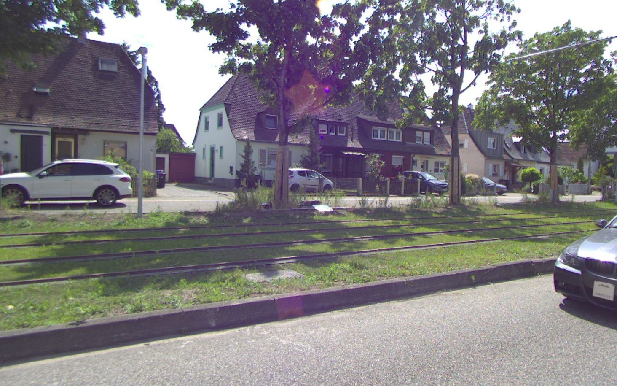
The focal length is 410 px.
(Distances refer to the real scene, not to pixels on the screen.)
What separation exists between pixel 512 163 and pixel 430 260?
151 feet

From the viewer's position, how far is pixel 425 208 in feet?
58.8

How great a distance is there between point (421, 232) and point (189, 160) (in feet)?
95.4

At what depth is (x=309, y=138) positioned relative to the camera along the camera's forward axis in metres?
30.2

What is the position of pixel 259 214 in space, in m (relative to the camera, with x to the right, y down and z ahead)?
(-1.61, 0.69, 13.67)

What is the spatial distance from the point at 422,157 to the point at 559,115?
14.0 metres

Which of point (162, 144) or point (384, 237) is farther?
point (162, 144)

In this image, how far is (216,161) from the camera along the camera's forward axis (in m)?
31.9

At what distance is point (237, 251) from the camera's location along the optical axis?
805cm

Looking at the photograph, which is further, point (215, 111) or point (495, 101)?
point (215, 111)

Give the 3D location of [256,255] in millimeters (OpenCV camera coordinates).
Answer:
(-971, 1114, 7786)

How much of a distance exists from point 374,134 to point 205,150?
48.7 ft

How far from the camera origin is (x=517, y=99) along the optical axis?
2637cm

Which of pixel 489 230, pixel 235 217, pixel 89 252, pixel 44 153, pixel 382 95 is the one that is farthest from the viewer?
pixel 44 153

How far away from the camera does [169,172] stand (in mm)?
35721

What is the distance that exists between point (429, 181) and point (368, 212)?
17.6 meters

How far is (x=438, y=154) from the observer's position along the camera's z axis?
40.9m

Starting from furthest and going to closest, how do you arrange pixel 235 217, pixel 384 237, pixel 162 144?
pixel 162 144, pixel 235 217, pixel 384 237

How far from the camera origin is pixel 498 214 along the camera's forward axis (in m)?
16.7

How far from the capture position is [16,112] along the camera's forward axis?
906 inches

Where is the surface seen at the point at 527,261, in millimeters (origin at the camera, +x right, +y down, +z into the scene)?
(3812, 1140, 7178)

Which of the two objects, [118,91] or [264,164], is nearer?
[118,91]

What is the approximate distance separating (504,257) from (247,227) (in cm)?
655
